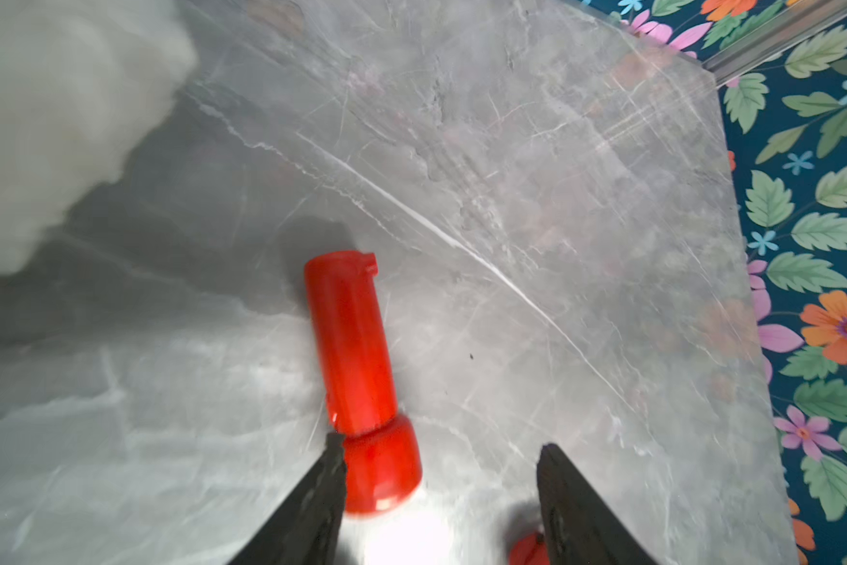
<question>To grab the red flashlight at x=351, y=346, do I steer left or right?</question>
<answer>left</answer>
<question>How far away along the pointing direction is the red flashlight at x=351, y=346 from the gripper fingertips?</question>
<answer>0.066 m</answer>
